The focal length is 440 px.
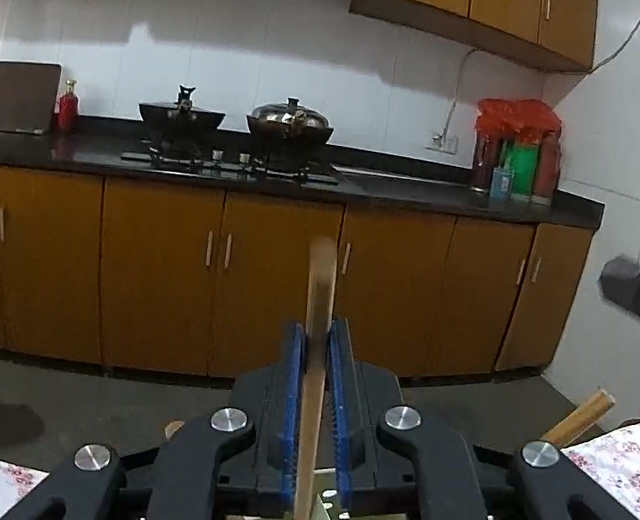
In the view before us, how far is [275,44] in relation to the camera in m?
1.710

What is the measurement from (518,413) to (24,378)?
1891 mm

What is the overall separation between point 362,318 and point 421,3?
1.193 meters

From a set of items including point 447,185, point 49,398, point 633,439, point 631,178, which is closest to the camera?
point 633,439

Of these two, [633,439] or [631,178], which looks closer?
[633,439]

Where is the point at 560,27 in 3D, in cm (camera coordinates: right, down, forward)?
(109.0, -101.5, 157.9)

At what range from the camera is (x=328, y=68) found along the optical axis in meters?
1.794

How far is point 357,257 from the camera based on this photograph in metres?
1.477

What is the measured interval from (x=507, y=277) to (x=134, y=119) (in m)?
1.654

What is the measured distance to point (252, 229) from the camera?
136.4cm

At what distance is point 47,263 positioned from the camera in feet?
4.072

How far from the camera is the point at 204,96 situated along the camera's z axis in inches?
67.41

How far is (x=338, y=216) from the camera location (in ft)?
4.645

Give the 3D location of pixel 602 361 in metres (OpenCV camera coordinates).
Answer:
(1.208, 0.463, 1.601)

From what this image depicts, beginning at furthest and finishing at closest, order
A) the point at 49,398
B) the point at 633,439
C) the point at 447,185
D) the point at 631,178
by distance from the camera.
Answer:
1. the point at 447,185
2. the point at 631,178
3. the point at 49,398
4. the point at 633,439

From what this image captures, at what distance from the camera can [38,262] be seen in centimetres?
123.1

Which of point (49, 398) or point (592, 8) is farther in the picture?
point (592, 8)

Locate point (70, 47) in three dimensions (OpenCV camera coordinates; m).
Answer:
(-1.067, -0.879, 1.507)

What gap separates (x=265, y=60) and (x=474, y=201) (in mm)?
1037

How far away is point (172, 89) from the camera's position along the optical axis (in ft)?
5.485

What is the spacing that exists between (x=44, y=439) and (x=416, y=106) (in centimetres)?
198.0

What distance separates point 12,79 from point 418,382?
7.042 ft

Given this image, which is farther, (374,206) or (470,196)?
(470,196)
